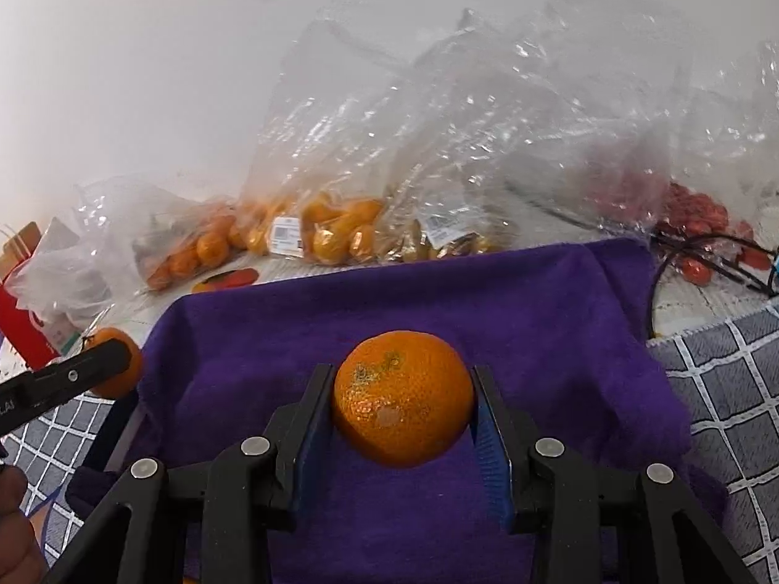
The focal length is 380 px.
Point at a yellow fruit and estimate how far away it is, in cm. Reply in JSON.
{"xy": [403, 393], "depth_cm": 9.3}
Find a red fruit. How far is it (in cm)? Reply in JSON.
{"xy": [695, 271], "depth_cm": 21.6}
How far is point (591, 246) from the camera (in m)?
0.24
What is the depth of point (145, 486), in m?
0.05
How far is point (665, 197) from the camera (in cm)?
23.9
